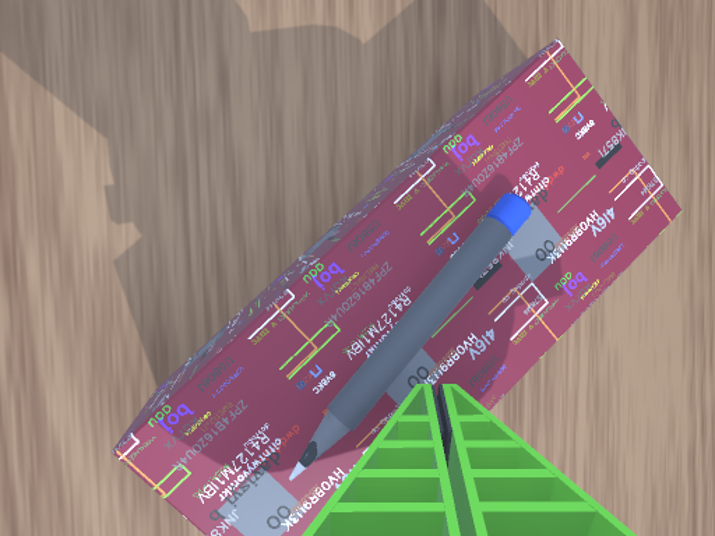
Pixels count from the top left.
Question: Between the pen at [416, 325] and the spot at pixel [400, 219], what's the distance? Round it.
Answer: Around 0.03 m

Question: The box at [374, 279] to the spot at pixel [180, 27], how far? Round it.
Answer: Around 0.12 m

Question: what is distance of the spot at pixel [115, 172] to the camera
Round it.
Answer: Around 0.16 m

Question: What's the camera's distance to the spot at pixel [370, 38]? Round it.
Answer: Around 0.18 m

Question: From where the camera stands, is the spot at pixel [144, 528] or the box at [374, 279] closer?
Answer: The box at [374, 279]

